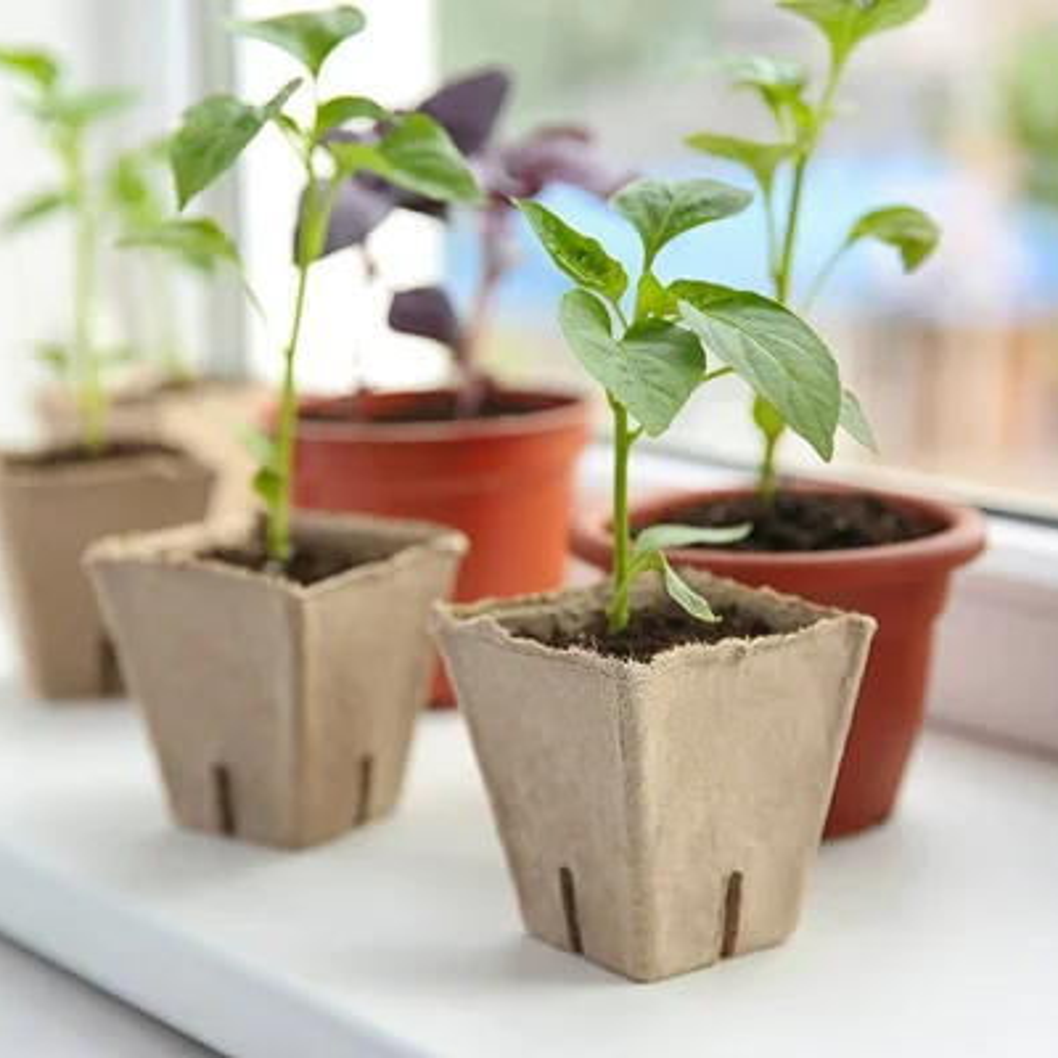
Need to know the nearer one: the red clay pot near (x=850, y=591) or the pepper seedling near (x=673, y=350).
(A) the pepper seedling
(B) the red clay pot
(A)
Give me the range from the camera to the purple basil plant.
(A) 94.4 centimetres
(B) 43.9 centimetres
(A)
The length of the plant stem near (x=85, y=302) is what?
(A) 5.1 centimetres
(B) 2.4 centimetres
(C) 11.0 centimetres
(C)
How long is the pot rim near (x=749, y=562) please?
(A) 11.5 centimetres
(B) 6.1 centimetres
(C) 1.8 centimetres
(D) 3.3 centimetres
(A)
How long would the pepper seedling near (x=673, y=350) be if I held it up to a ruler?
(A) 5.6 centimetres
(B) 10.6 centimetres
(C) 38.0 centimetres
(D) 20.1 centimetres
(B)
Can you see whether the plant stem near (x=85, y=302) or the pot rim near (x=749, y=562) is farther from the camera?
(A) the plant stem
(B) the pot rim
(A)
